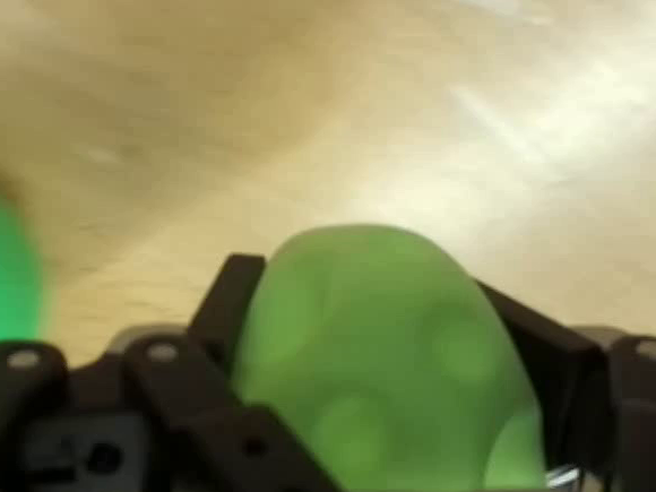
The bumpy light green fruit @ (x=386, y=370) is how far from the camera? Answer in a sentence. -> The photo places the bumpy light green fruit @ (x=386, y=370) at a depth of 0.128 metres.
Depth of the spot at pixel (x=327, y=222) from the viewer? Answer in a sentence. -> The photo places the spot at pixel (x=327, y=222) at a depth of 0.232 metres.
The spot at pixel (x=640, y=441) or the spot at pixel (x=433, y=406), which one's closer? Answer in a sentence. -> Weighing the spot at pixel (x=433, y=406) against the spot at pixel (x=640, y=441) for camera distance, the nearer is the spot at pixel (x=640, y=441).
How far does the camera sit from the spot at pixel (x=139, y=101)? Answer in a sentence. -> The camera sees the spot at pixel (x=139, y=101) at a depth of 0.210 metres.
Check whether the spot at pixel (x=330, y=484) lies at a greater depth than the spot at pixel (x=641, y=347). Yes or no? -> No
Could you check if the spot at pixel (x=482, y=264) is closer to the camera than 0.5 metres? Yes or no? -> Yes
